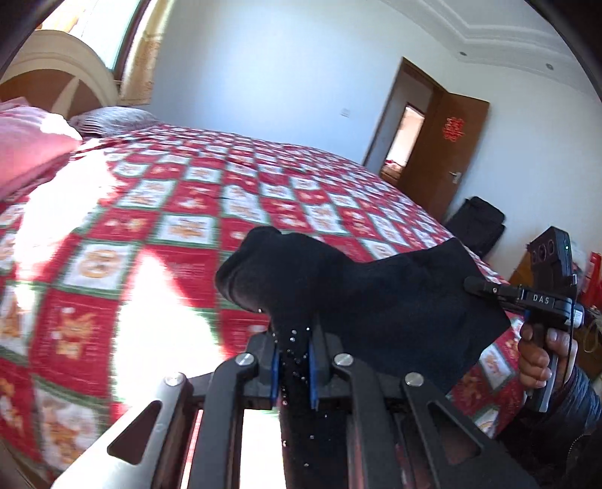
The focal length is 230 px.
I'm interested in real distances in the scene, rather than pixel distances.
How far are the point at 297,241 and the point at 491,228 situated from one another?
8.092ft

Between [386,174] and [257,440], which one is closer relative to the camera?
[257,440]

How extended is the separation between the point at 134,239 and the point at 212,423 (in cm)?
27.3

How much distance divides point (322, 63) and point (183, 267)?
8.191ft

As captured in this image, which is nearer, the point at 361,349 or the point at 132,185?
the point at 361,349

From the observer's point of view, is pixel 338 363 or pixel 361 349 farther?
pixel 361 349

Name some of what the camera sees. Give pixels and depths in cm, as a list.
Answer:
- brown door (444, 151): 216.1 cm
- black bag (478, 222): 178.0 cm

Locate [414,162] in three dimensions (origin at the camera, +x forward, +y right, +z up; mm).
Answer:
(2658, 1658, 1291)

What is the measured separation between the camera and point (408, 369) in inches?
5.36

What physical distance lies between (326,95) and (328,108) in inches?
6.01

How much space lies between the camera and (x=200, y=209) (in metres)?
0.355

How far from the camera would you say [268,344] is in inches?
3.74

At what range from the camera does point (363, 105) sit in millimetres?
2074

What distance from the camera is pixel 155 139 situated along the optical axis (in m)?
0.711

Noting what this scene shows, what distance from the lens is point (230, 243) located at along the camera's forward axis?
302 mm

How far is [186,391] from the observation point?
0.207 feet

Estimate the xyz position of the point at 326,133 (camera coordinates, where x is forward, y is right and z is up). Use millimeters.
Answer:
(2226, 351, 1333)

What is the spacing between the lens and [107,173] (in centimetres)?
37.0
